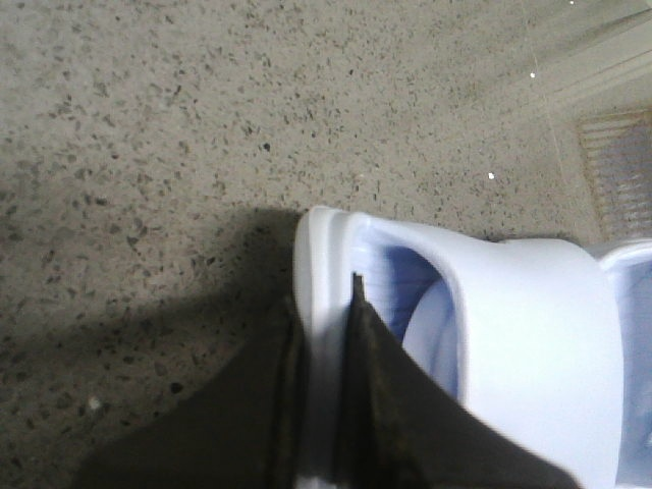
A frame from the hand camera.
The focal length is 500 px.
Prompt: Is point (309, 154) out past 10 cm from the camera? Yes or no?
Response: yes

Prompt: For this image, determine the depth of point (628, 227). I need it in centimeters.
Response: 42.4 cm

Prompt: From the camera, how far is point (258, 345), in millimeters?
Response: 95 mm

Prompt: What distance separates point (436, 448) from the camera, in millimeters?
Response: 64 mm

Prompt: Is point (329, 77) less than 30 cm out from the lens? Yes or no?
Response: yes

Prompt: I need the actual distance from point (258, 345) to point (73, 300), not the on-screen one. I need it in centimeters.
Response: 5.3 cm

